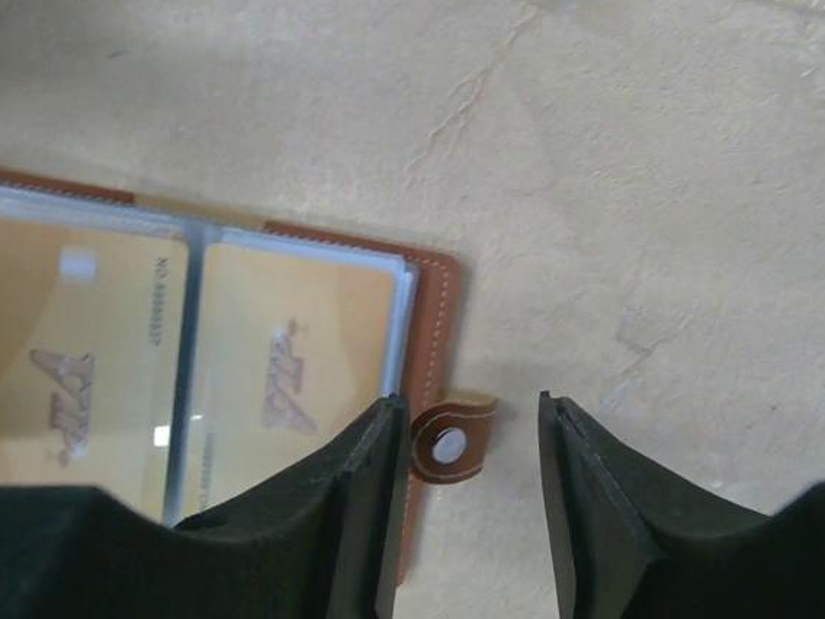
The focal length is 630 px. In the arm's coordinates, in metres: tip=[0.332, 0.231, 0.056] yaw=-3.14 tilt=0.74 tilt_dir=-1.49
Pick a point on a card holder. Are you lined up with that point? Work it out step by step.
Card holder: pixel (230, 256)
Going straight down, the gripper lands at: (486, 357)
Offset right in the image: about -0.073 m
Offset up in the image: about 0.030 m
Image right, in the arm's axes = (cos(yaw), sin(yaw)) = (cos(-3.14), sin(-3.14)) = (-1.000, -0.002)
Image up, in the arm's axes = (-sin(yaw), cos(yaw)) = (0.002, -1.000)
Move = offset right * image right + offset up * image up = -0.073 * (-1.000, -0.002) + 0.030 * (0.002, -1.000) = (0.073, -0.030) m
Goal = tip + move = (0.332, 0.231) + (0.073, -0.030) = (0.405, 0.201) m
Length of the move = sqrt(0.073^2 + (-0.030)^2) = 0.079 m
Lined up (within 0.02 m)? 0.079 >= 0.02, so no
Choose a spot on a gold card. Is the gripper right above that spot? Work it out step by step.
Gold card: pixel (76, 291)
Going straight down, the gripper lands at: (486, 357)
Offset right in the image: about -0.109 m
Offset up in the image: about 0.021 m
Image right, in the arm's axes = (cos(yaw), sin(yaw)) = (cos(-3.14), sin(-3.14)) = (-1.000, -0.002)
Image up, in the arm's axes = (-sin(yaw), cos(yaw)) = (0.002, -1.000)
Move = offset right * image right + offset up * image up = -0.109 * (-1.000, -0.002) + 0.021 * (0.002, -1.000) = (0.109, -0.021) m
Goal = tip + move = (0.332, 0.231) + (0.109, -0.021) = (0.441, 0.210) m
Length of the move = sqrt(0.109^2 + (-0.021)^2) = 0.111 m
Lined up (within 0.02 m)? 0.111 >= 0.02, so no
